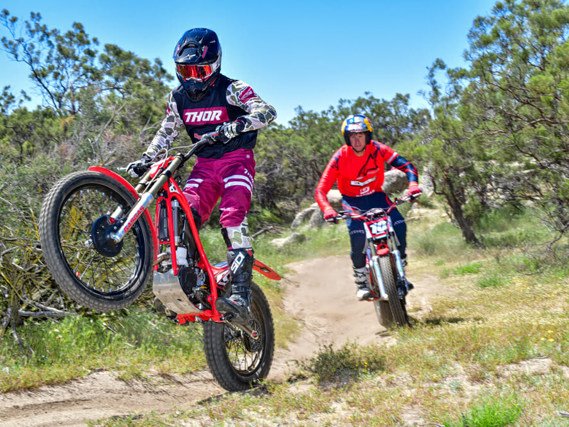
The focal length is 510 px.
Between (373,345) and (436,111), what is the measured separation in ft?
26.8

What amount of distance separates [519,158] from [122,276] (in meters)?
7.82

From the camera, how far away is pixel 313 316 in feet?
29.2

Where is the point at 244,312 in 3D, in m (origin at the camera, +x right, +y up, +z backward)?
(-0.33, -0.82, -4.18)

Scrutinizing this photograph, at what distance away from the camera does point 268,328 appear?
5107 millimetres

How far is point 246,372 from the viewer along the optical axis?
15.8ft

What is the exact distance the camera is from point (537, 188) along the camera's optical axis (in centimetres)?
1020

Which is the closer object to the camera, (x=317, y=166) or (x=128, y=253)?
(x=128, y=253)

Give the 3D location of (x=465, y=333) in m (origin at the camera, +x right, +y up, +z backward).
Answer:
(1.91, -1.26, -5.33)

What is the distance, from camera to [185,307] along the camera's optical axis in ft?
13.1

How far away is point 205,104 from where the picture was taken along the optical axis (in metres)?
4.59

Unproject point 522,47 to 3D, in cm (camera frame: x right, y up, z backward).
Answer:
(445, 311, -944)

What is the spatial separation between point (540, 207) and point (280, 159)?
16.5 metres

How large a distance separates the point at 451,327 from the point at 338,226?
13549mm

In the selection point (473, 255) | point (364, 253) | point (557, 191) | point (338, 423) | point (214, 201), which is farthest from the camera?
point (473, 255)

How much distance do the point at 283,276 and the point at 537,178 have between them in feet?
19.0

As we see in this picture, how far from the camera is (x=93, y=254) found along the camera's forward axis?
3950 millimetres

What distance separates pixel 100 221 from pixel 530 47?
873 centimetres

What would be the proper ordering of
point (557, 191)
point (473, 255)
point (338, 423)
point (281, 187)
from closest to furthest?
1. point (338, 423)
2. point (557, 191)
3. point (473, 255)
4. point (281, 187)

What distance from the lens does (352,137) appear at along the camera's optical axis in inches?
277

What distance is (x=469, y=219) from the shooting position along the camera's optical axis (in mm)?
13308

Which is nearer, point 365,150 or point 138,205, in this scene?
point 138,205

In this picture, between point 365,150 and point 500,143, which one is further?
point 500,143
